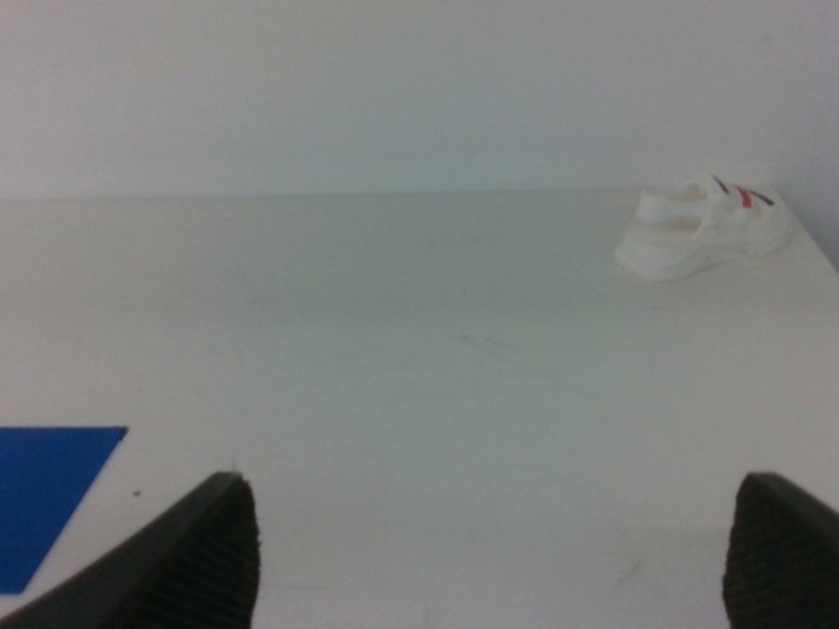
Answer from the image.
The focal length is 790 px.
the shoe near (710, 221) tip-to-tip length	111 mm
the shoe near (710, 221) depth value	485 mm
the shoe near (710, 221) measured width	56 mm
